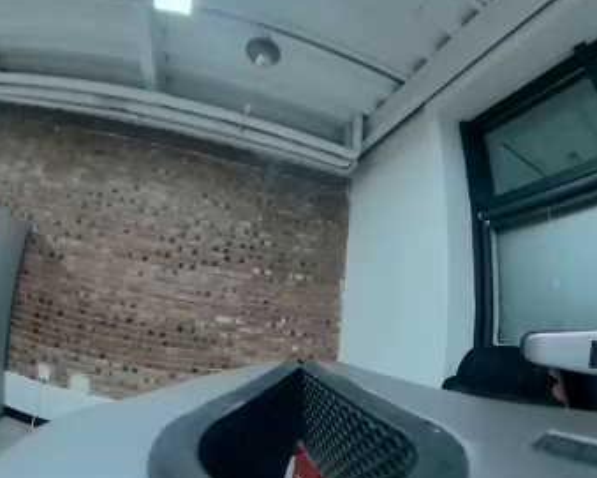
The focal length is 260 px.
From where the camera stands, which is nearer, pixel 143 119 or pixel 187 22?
pixel 187 22

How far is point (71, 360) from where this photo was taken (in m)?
1.414

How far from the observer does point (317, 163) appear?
89.02 inches

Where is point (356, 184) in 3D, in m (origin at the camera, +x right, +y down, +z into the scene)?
(0.540, -0.506, 2.403)

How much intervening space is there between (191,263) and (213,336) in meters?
0.555

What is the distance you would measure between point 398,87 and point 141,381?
2.815 metres

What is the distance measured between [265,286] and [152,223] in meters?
0.977

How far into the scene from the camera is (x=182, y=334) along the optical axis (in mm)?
1749

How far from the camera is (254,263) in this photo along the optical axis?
2043mm

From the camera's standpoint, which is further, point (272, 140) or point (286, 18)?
point (272, 140)

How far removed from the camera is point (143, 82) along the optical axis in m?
1.745

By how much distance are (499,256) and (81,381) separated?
2807 millimetres

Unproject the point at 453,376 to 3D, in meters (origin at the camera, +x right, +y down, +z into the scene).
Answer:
(0.697, 0.623, 1.032)

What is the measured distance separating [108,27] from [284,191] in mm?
1861

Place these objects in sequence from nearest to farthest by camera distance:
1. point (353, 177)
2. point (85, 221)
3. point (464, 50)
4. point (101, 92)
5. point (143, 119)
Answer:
point (464, 50) → point (101, 92) → point (85, 221) → point (143, 119) → point (353, 177)

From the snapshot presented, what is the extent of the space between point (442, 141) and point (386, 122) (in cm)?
52.5

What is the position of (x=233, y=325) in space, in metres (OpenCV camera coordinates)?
(-0.481, 0.644, 1.895)

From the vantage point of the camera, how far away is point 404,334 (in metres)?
1.503

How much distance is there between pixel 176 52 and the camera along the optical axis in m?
1.560

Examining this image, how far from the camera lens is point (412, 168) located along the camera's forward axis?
5.569 ft

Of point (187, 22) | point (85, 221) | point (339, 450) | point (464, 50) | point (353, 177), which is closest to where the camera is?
point (339, 450)

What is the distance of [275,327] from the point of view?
2008 millimetres

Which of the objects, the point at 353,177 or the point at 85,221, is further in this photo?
the point at 353,177
